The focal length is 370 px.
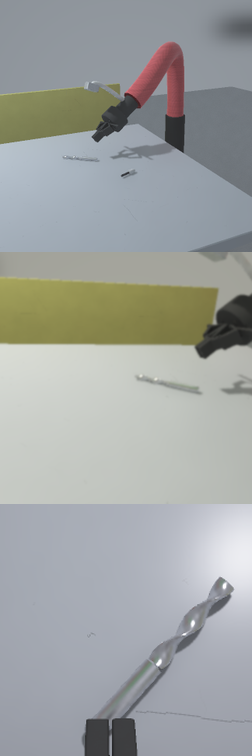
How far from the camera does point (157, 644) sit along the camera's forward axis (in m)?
0.227

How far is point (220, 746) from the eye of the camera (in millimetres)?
206

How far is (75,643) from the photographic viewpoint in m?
0.233

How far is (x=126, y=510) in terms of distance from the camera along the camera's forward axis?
0.259 m
